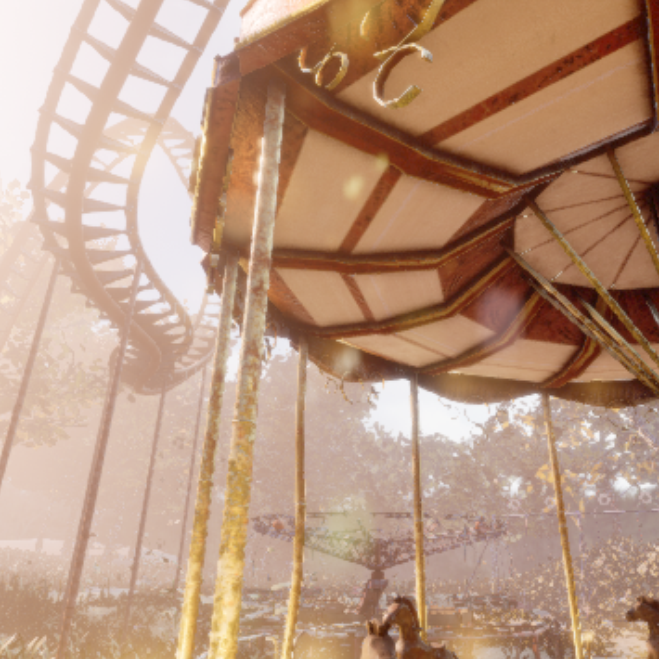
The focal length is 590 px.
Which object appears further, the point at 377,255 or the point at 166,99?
the point at 166,99

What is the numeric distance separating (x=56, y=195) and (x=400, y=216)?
11.5 m

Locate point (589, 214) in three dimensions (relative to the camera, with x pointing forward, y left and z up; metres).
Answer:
(5.11, -2.31, 1.05)

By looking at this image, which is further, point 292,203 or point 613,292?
point 613,292

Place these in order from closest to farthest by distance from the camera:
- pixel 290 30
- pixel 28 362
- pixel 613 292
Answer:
pixel 290 30 → pixel 613 292 → pixel 28 362

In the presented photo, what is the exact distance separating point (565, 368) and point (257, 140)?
5.10 metres

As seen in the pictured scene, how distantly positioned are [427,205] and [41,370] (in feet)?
105

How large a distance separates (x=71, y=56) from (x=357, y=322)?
966 centimetres

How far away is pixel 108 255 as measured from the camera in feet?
48.4

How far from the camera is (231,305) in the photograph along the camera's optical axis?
4.57m

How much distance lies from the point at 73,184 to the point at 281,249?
31.8 ft

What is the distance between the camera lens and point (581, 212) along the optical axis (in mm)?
5045

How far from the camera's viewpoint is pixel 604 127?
319cm

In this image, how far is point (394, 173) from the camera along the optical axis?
3.60 metres

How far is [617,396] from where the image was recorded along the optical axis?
8.07m

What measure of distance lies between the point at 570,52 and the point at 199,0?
10.0 meters

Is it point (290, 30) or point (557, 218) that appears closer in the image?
point (290, 30)

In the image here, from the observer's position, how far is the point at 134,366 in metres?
22.6

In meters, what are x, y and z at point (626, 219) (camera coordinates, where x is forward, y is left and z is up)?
(5.30, -2.75, 1.04)

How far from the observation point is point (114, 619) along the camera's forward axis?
89.0 feet

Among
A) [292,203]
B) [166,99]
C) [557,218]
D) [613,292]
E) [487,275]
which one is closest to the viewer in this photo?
[292,203]

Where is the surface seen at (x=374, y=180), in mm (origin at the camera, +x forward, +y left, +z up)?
(3705, -290, 970)

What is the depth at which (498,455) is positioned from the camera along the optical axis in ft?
255
